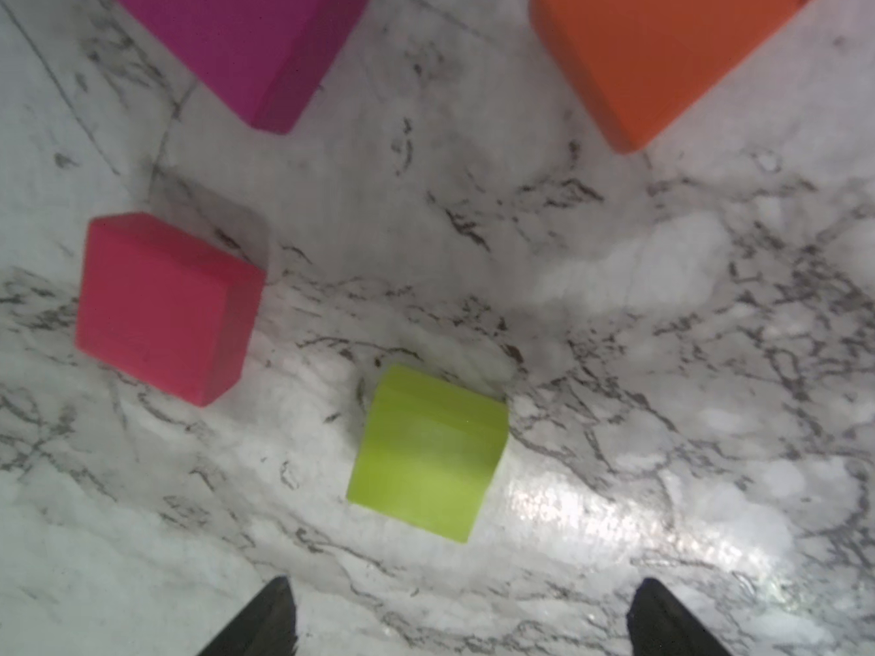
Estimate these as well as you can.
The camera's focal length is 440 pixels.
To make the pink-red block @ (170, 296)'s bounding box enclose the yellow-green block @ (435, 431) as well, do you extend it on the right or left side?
Right
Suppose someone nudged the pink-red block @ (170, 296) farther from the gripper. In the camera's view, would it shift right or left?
Left
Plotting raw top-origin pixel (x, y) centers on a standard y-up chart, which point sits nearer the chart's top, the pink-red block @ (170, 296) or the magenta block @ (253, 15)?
The pink-red block
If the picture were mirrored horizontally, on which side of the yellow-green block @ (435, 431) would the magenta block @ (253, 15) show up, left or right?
Right
